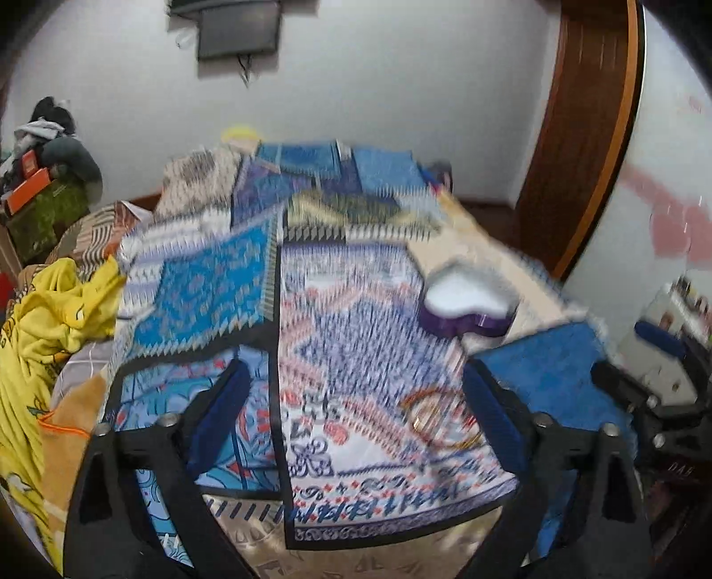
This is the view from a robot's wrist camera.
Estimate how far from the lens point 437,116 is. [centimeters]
I'd say 138.5 centimeters.
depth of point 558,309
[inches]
10.8 inches.
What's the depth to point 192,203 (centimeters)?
49.2 centimeters from the camera.
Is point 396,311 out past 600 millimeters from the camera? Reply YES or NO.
NO
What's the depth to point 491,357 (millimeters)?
229 millimeters, roughly.
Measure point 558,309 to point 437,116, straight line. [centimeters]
Looks like 155.9 centimeters.
